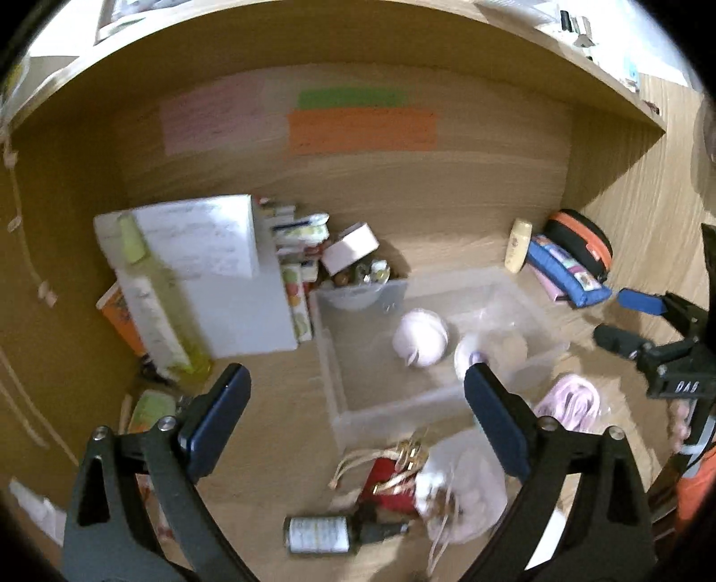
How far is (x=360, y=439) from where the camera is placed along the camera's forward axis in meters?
0.227

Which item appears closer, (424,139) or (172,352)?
(172,352)

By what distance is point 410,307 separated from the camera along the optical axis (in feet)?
1.165

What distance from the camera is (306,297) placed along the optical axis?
0.324 metres

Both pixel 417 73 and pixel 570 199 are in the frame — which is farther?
pixel 570 199

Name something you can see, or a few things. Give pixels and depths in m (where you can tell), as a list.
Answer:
- white label (331, 532)
- white pouch (466, 488): 0.141 m

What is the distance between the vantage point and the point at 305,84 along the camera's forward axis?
270 mm

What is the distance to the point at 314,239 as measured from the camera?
285 millimetres

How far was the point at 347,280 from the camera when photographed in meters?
0.353

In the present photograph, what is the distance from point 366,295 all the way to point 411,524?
251 millimetres

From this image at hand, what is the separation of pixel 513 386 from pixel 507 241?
1.046ft

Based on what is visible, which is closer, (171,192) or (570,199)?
(171,192)

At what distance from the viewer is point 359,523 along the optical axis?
164mm

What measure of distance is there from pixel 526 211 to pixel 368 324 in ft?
1.235

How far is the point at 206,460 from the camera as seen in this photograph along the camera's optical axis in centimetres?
6.1

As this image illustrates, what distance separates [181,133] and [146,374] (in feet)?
1.052

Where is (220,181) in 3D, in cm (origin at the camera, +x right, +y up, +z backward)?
(-18.3, 14.6, -31.4)

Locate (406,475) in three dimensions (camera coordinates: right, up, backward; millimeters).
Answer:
(39, -151, -186)
